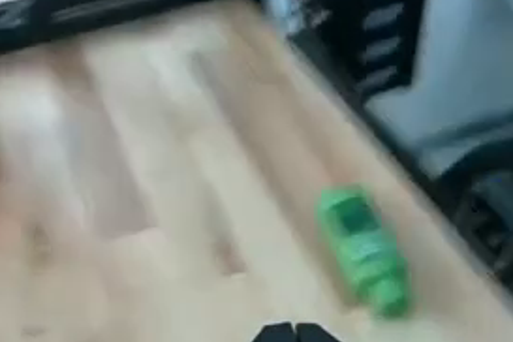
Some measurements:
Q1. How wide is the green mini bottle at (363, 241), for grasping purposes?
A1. Best guess: 40 mm.

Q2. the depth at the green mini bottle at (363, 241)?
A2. 388 mm, roughly.

